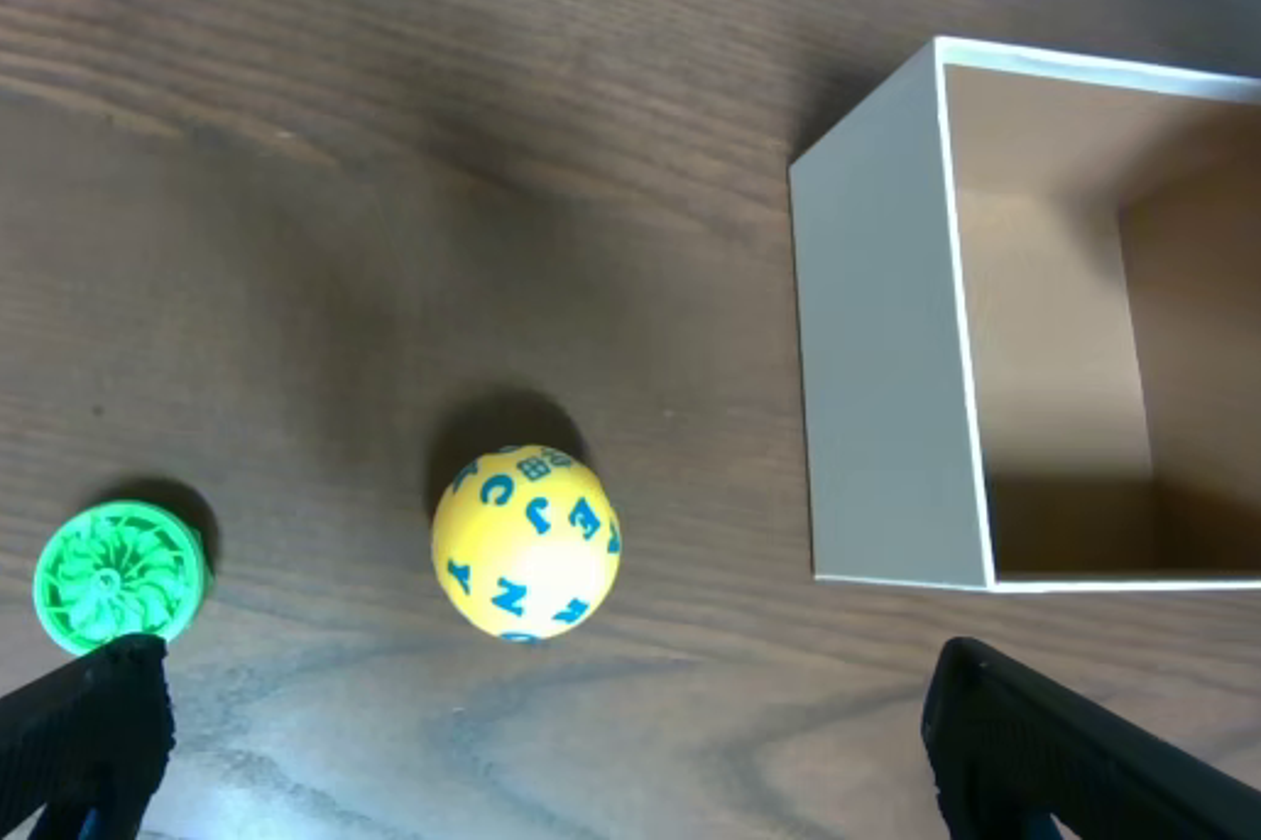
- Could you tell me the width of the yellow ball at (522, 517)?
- I'd put it at 6.2 centimeters.
